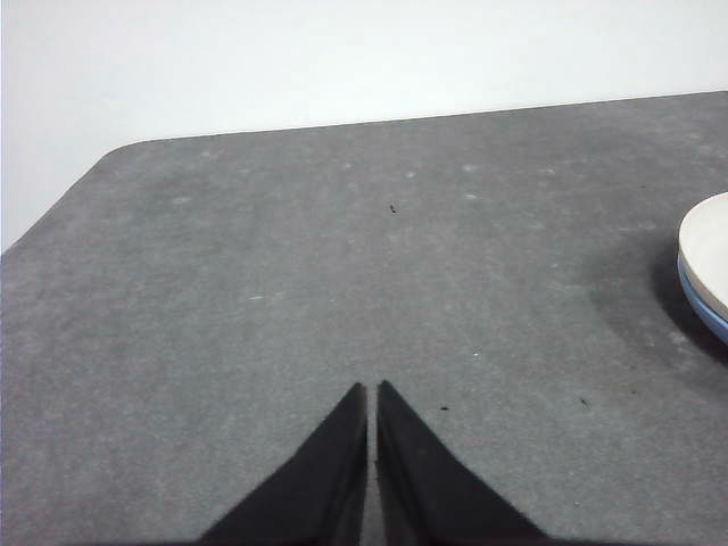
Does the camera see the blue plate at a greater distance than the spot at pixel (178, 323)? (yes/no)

no

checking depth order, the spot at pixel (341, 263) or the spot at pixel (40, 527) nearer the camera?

the spot at pixel (40, 527)

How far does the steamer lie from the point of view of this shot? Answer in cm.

no steamer in this image

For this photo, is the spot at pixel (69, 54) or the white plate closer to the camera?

the white plate

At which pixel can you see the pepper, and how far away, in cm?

pepper not found

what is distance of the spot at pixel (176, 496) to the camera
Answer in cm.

23.8 cm

